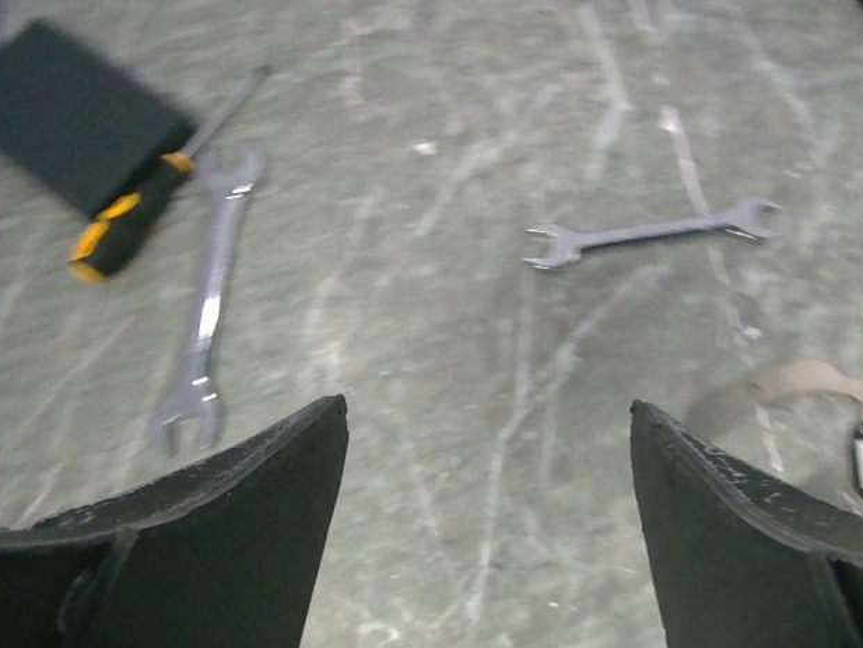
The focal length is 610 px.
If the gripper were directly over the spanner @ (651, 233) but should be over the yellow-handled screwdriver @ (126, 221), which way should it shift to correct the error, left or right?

left

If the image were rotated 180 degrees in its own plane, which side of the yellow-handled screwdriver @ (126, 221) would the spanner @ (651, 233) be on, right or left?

left

